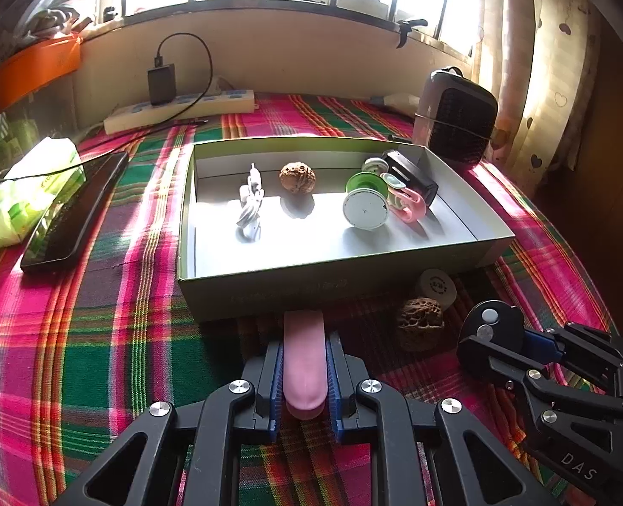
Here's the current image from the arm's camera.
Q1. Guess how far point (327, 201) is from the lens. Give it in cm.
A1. 21.3 cm

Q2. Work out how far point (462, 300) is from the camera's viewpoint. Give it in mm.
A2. 165 mm

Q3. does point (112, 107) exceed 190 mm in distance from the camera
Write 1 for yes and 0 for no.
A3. 1

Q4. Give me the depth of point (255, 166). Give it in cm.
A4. 22.3 cm

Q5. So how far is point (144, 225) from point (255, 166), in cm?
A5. 10.9 cm

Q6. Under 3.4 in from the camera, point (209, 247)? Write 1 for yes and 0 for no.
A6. 0

